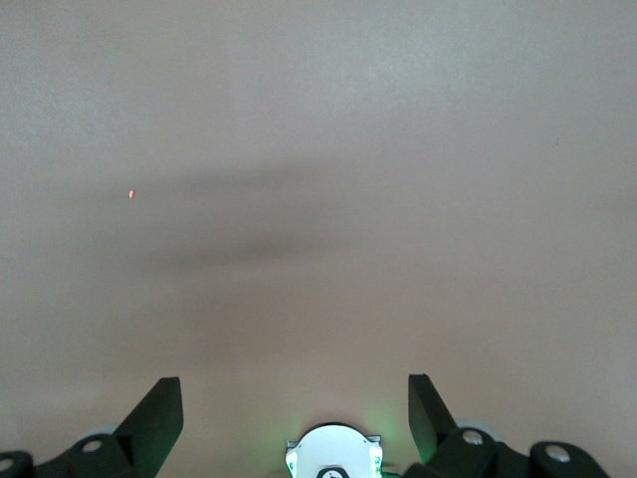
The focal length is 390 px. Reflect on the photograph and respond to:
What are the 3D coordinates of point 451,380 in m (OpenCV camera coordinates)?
(0.239, 0.257, 0.702)

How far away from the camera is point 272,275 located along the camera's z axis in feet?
2.098

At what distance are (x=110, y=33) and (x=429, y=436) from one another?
625 millimetres

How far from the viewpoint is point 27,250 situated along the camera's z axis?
0.630 meters

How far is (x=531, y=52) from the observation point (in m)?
0.527

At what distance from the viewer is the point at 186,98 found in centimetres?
55.2

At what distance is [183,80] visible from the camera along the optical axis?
1.786ft

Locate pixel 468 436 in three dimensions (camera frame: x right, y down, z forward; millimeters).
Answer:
(40, 53, 104)

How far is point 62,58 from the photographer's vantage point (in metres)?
0.537

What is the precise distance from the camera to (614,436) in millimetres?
737

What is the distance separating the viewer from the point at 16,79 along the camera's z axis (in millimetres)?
546

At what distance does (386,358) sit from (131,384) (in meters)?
0.476

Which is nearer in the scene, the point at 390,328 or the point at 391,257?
the point at 391,257

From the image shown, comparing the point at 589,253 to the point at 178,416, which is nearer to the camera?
the point at 178,416

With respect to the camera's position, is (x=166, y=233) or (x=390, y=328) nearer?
(x=166, y=233)

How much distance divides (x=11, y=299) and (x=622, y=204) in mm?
1018

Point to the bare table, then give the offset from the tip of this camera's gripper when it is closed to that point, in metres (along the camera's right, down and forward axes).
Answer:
(318, 148), offset (0.008, -0.196, 0.409)

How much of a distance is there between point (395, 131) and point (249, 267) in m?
0.313
